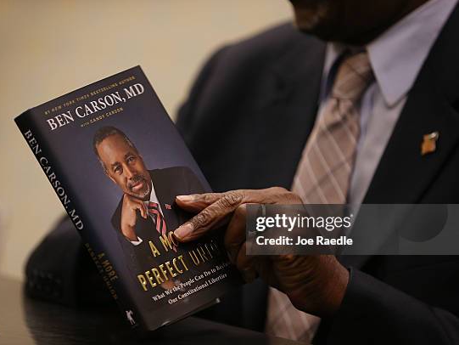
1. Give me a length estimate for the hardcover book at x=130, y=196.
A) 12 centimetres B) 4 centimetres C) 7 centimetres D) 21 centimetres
D
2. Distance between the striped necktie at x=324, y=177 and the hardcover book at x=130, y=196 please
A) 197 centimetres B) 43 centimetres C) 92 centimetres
B
